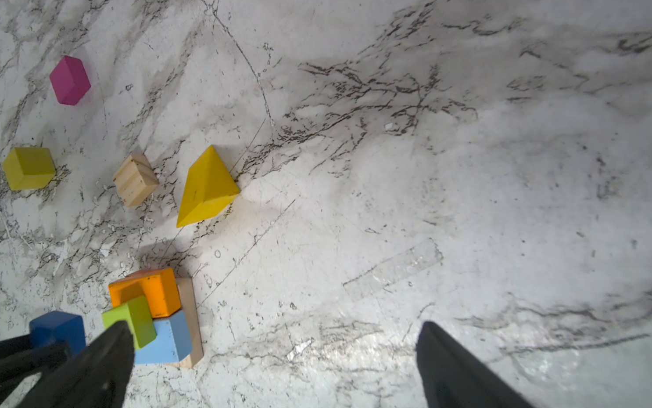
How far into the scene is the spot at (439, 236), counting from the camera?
0.172 m
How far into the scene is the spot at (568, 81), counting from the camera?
0.148 m
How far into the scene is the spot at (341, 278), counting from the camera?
0.190 m
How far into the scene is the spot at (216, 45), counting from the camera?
0.192 m
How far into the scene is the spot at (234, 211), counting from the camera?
0.206 m
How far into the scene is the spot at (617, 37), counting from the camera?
0.142 m
